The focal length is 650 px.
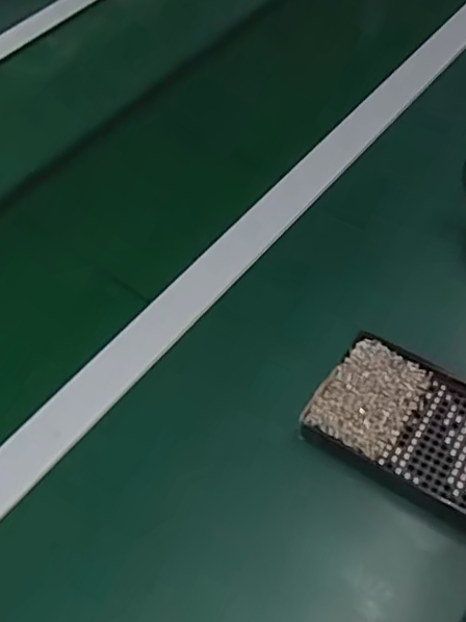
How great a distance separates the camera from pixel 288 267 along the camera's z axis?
23.90 inches

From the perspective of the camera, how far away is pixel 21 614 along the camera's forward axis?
50.0cm

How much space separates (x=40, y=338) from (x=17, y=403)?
0.05 m

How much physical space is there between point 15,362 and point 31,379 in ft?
0.06

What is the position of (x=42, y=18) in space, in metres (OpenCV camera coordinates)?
(-0.261, -0.401, 0.870)

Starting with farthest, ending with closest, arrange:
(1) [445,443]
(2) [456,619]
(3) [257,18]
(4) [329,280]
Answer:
1. (3) [257,18]
2. (4) [329,280]
3. (1) [445,443]
4. (2) [456,619]

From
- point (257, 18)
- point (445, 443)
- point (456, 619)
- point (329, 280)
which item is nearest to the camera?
point (456, 619)

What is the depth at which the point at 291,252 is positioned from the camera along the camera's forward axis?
0.61 m

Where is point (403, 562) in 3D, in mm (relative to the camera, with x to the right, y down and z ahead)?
(104, 153, 400)

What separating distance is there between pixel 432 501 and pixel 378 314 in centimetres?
22.5

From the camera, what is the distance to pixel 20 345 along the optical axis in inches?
20.38

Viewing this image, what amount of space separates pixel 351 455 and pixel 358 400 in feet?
0.12

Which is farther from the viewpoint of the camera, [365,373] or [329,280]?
[329,280]

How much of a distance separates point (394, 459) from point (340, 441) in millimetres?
36

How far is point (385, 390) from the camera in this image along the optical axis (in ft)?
1.48

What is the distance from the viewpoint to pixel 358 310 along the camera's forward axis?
59.6 centimetres

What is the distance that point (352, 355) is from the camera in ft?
1.52

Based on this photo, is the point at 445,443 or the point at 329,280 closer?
the point at 445,443

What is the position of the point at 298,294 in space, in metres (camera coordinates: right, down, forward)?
(0.061, -0.016, 0.610)

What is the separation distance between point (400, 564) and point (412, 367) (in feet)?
0.43

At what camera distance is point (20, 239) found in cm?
55.6

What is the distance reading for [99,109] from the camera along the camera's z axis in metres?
0.74

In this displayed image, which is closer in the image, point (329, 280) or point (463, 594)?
point (463, 594)
